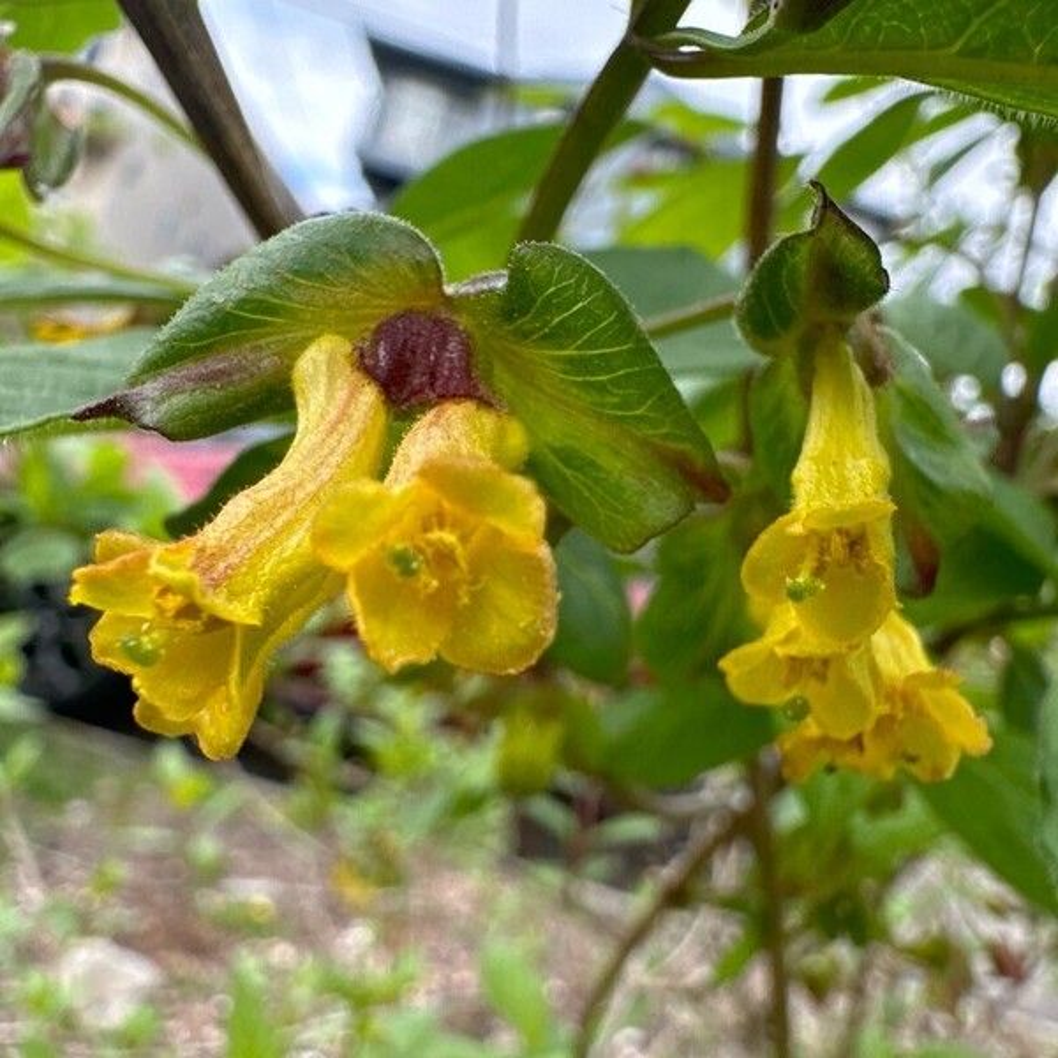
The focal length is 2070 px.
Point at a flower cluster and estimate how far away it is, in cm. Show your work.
Pixel: (321, 542)
Edge pixels: (92, 651), (533, 485)
Size in pixels = √((533 - 92)² + (651 - 485)²) = 471 px
True size ≈ 2.0 cm
Distance from the camera = focal length × true size / size in pixels = 2070 × 2.0 / 471 = 8.8 cm
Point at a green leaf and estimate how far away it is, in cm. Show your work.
Pixel: (275, 320)
Edge pixels: (103, 411), (417, 231)
Size in pixels = √((417 - 103)² + (411 - 231)²) = 362 px
True size ≈ 1.7 cm
Distance from the camera = focal length × true size / size in pixels = 2070 × 1.7 / 362 = 9.7 cm
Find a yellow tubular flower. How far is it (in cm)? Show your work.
Pixel: (233, 570)
Edge pixels: (138, 718), (364, 376)
Size in pixels = √((364 - 138)² + (718 - 376)²) = 410 px
True size ≈ 1.8 cm
Distance from the camera = focal length × true size / size in pixels = 2070 × 1.8 / 410 = 9.1 cm
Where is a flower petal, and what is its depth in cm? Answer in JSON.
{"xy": [505, 605], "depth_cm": 8.9}
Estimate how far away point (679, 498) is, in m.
0.098
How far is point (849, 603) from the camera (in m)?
0.095
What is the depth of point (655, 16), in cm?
9.6
